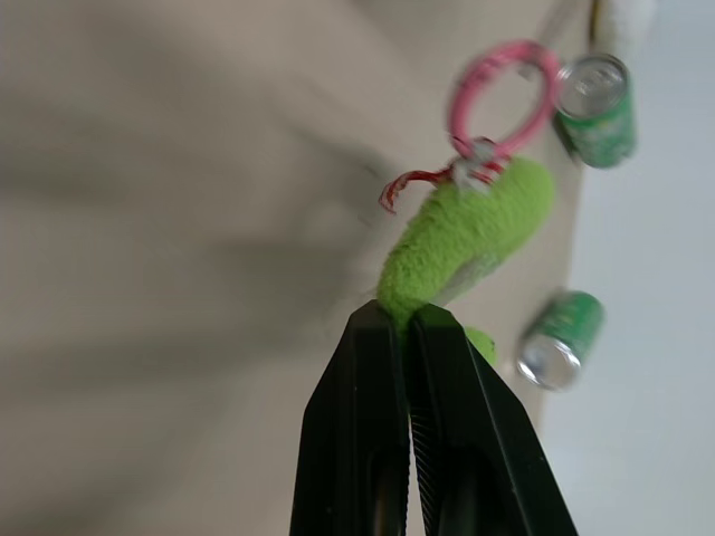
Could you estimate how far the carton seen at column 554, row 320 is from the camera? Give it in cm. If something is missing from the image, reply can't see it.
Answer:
can't see it
